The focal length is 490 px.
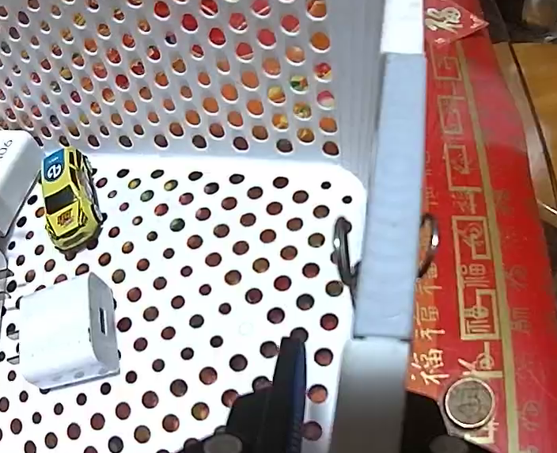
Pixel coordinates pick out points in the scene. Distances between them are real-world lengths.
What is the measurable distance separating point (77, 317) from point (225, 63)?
0.128 meters

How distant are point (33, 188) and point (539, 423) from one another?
29.6 centimetres

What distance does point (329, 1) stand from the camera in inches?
6.65

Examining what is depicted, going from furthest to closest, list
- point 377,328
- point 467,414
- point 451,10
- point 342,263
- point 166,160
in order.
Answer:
1. point 451,10
2. point 166,160
3. point 342,263
4. point 467,414
5. point 377,328

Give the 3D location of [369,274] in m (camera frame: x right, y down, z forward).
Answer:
(0.015, 0.008, 0.082)

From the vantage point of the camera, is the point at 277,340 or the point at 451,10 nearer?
the point at 277,340

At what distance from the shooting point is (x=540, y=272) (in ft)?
0.679

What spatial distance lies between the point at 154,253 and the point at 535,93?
0.744 metres

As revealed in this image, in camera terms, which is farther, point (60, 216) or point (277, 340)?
point (60, 216)

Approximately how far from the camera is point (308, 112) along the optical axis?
0.734 feet

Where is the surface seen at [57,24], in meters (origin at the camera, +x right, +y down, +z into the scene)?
(-0.110, -0.097, 0.205)

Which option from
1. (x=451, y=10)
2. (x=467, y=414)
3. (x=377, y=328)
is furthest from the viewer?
(x=451, y=10)

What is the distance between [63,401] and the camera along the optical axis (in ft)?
0.651

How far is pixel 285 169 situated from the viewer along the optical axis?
24.6cm

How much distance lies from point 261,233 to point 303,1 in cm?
10.7

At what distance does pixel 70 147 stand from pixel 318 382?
7.17 inches

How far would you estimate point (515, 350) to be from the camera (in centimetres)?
19.0

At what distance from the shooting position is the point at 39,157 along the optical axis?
0.273m

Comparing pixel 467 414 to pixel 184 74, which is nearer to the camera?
pixel 467 414

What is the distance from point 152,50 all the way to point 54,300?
12.2 centimetres

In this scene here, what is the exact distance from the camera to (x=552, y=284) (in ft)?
0.667

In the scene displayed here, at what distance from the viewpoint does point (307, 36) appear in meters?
0.186

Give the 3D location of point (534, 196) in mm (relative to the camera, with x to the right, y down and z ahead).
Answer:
(133, -16, 230)
